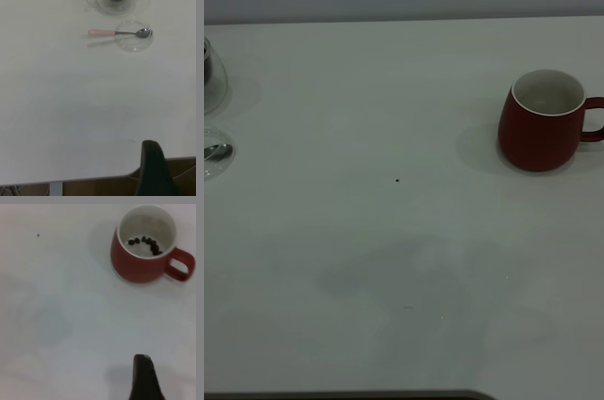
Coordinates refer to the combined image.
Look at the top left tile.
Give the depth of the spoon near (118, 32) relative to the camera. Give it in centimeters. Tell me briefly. Looks like 57.2 cm.
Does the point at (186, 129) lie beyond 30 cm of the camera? yep
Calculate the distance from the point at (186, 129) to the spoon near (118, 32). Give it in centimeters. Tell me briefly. About 26.1 cm, straight-line.
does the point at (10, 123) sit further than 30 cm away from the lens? yep
